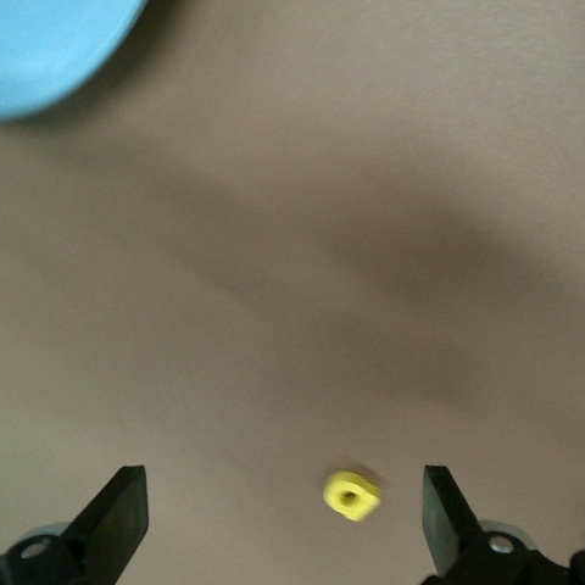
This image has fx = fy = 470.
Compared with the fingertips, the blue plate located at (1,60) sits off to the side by 12.1 centimeters left.
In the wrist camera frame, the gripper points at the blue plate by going up.
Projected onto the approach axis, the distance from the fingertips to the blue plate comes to 4.5 centimeters.
